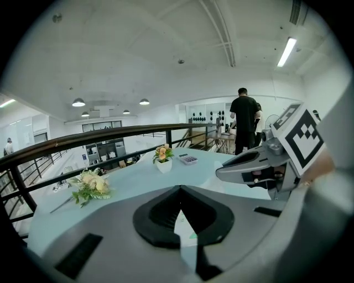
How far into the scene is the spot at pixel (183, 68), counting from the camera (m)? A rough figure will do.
2.86m
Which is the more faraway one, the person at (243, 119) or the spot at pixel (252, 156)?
The person at (243, 119)
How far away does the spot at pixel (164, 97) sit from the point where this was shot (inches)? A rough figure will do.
164in
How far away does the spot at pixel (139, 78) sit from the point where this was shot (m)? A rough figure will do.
3.08m
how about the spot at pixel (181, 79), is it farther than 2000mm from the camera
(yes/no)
Yes
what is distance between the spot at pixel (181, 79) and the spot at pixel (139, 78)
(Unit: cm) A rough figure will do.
193cm
